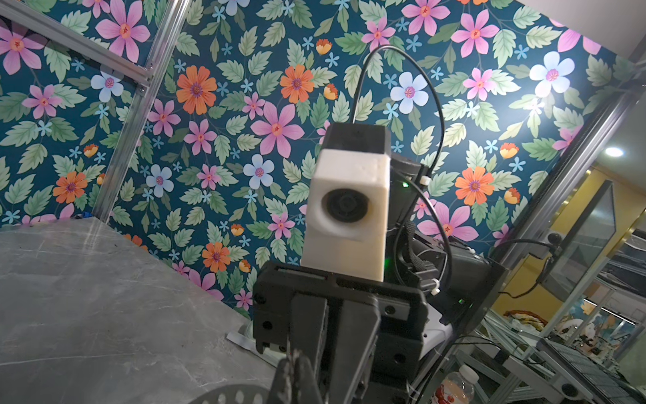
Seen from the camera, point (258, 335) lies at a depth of 7 inches.
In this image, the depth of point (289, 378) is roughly 3 inches.
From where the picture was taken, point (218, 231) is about 30 inches away.
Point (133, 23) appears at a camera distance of 24 inches.
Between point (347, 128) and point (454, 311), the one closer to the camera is point (347, 128).
